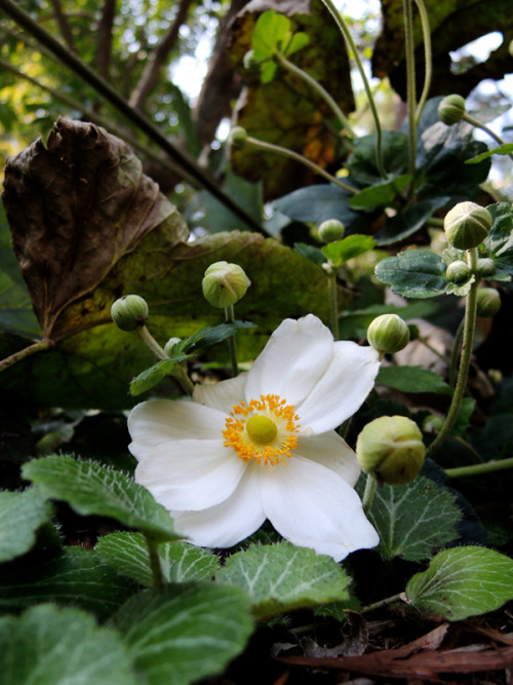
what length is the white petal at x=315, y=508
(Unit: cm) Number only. 3.4
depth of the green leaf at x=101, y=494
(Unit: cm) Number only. 17.6
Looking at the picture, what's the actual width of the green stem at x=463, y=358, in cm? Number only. 0.3
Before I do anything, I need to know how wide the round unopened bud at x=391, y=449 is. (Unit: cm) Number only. 1.6
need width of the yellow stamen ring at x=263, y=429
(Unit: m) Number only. 0.019
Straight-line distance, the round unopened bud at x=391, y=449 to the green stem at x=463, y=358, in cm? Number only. 5.0
